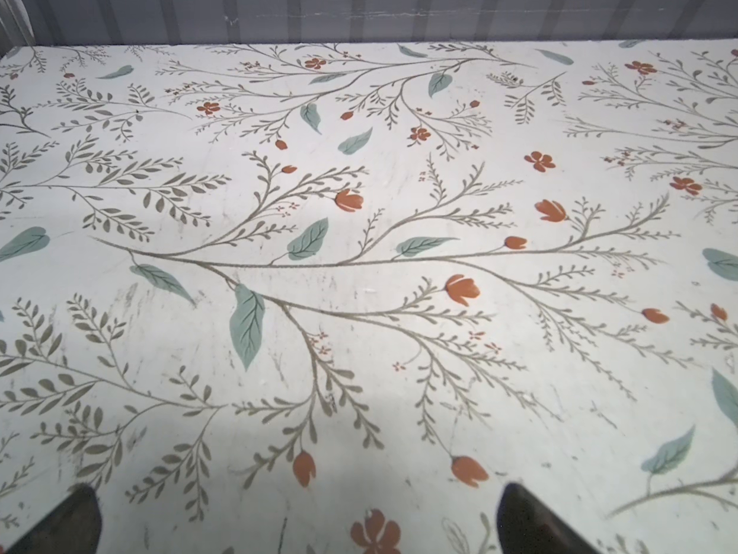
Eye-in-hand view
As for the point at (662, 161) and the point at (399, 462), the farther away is the point at (662, 161).
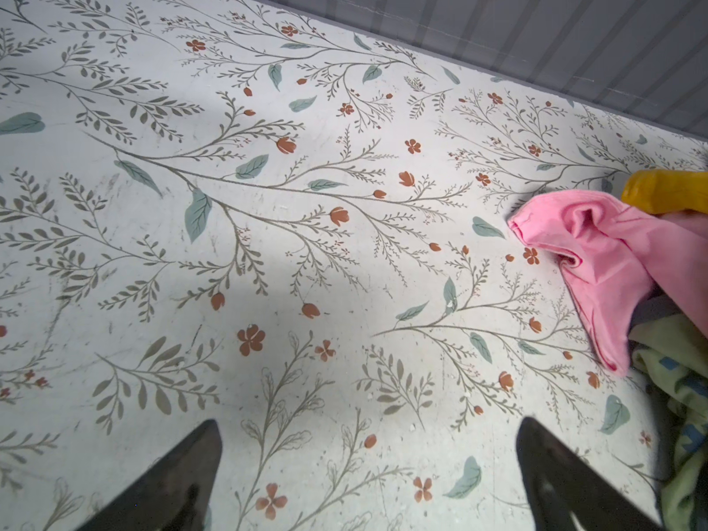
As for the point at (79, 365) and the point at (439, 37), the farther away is the point at (439, 37).
